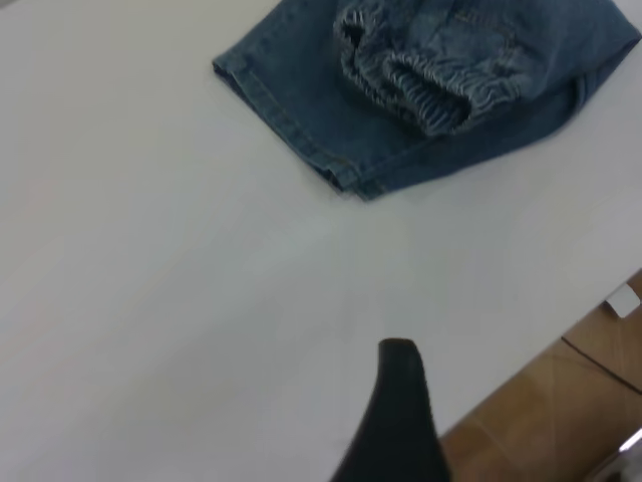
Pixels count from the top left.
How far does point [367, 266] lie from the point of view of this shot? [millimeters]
Close to 454 mm.
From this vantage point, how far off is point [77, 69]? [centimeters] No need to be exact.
Around 56 cm.
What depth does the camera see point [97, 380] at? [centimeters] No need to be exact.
I'd estimate 43 cm.
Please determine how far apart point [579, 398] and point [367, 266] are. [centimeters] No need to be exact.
My estimate is 105 cm.
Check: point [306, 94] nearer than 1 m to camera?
yep
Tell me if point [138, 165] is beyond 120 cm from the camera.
nope
